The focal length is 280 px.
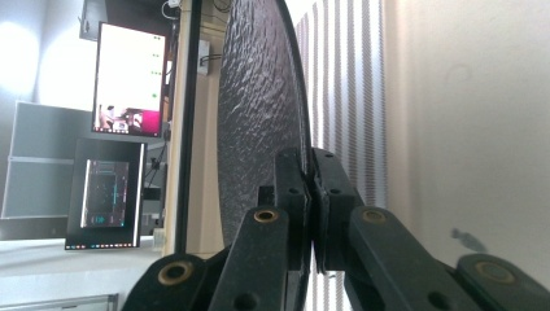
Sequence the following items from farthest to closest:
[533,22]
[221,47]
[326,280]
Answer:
1. [221,47]
2. [326,280]
3. [533,22]

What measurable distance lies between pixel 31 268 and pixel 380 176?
1509mm

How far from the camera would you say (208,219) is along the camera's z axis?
1369mm

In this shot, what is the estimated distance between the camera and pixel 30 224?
1649 mm

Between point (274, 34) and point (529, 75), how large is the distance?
12.7 cm

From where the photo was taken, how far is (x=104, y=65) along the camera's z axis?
1.52 metres

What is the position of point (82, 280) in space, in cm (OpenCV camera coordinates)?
(-77.3, 50.7, 111.9)

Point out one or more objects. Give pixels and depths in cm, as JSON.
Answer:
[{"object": "plate", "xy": [260, 109], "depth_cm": 17.8}]

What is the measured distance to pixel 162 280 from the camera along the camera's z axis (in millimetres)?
56

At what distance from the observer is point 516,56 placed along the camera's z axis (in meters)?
0.14

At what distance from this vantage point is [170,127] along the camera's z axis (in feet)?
5.44

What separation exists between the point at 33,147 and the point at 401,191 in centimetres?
213.1

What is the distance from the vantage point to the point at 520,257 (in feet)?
0.44

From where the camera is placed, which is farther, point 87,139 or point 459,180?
point 87,139

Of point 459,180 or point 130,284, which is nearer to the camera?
point 459,180

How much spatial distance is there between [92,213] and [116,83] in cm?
72.4

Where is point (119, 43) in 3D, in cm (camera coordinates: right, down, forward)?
(-86.2, -62.1, 155.3)

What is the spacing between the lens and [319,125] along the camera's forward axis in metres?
0.32
